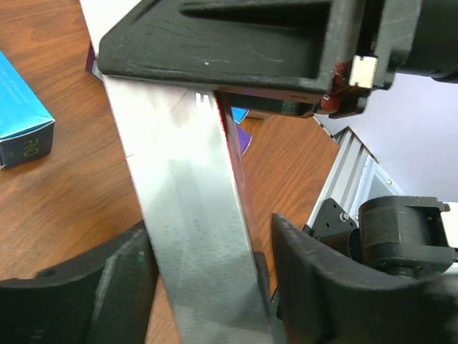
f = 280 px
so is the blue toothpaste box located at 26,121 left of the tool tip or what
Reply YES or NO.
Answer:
YES
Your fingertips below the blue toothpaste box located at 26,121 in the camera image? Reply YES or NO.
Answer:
YES
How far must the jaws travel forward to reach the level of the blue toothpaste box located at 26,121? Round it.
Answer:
About 8 cm
